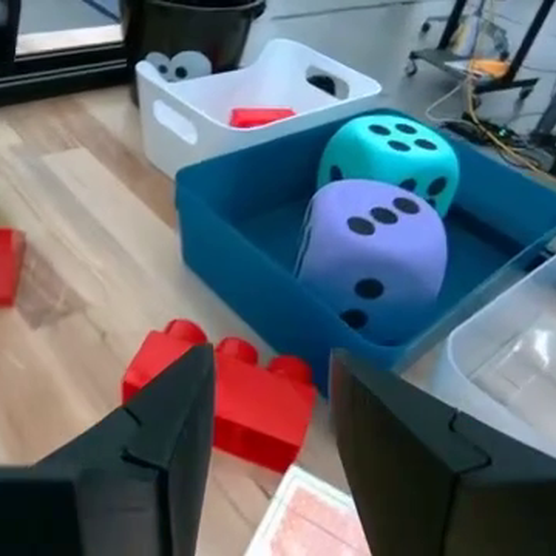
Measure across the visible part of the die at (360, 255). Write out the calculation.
Physical size ~ 8.4 cm
Edge pixels: (304, 237), (441, 283)
Size in pixels = sqrt((441 - 304)**2 + (283 - 237)**2) = 145 px
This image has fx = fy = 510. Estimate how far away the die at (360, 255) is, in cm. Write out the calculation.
Distance = focal length * physical size / size in pixels = 510 * 8.4 / 145 = 29.5 cm
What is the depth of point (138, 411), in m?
0.07
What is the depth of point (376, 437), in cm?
8.0
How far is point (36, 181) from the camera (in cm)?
42.5
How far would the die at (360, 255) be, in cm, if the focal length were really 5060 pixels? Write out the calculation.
Distance = focal length * physical size / size in pixels = 5060 * 8.4 / 145 = 293.1 cm
